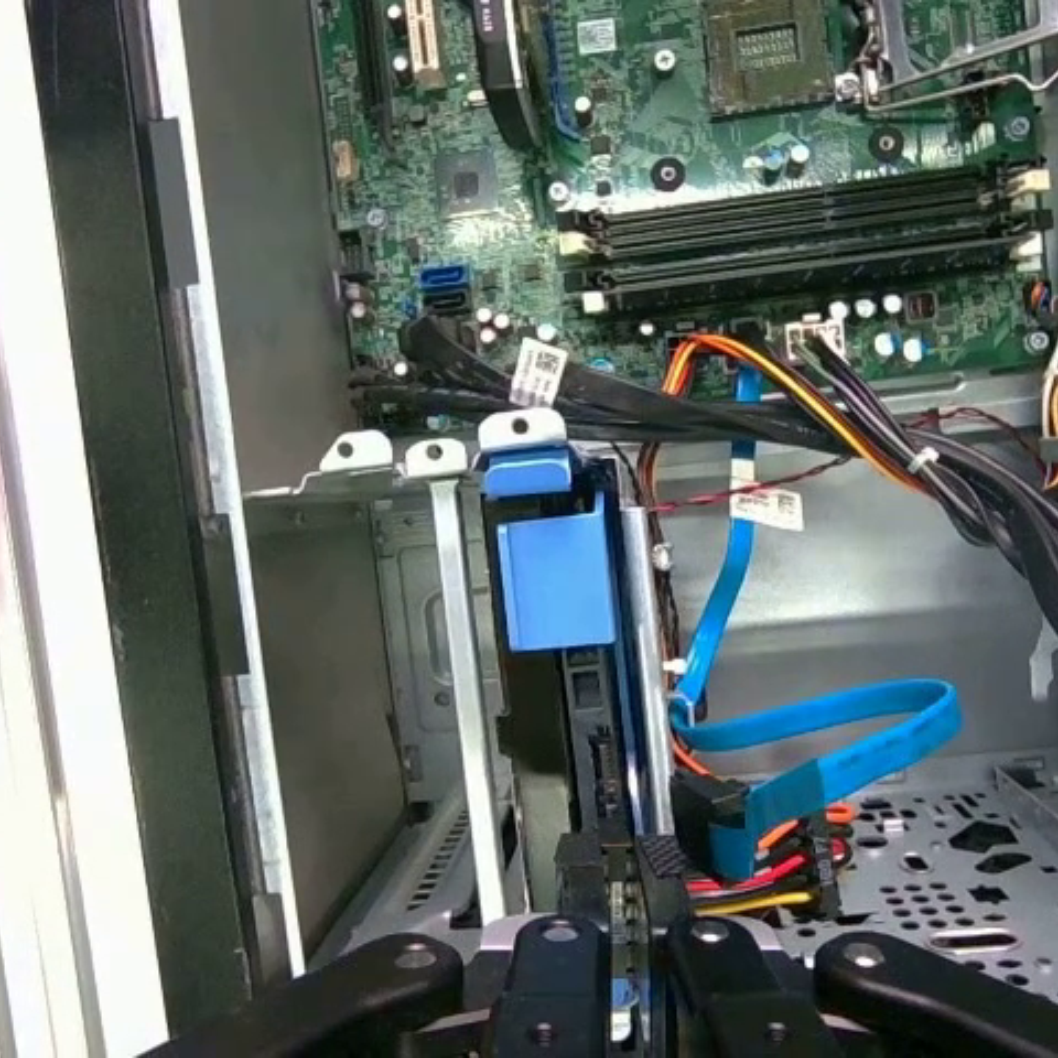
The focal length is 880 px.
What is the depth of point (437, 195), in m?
0.31
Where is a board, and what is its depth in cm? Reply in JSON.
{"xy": [433, 192], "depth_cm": 31.4}
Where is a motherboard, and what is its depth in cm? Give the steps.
Location: (600, 177)
Edges: (336, 192), (1041, 192)
Apparent span = 1041 - 336 = 705 px
Physical span ≈ 24.1 cm
Distance from the camera = focal length × physical span / apparent span = 880 × 24.1 / 705 = 30.1 cm
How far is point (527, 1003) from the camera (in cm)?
9.0
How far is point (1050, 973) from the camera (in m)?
0.20
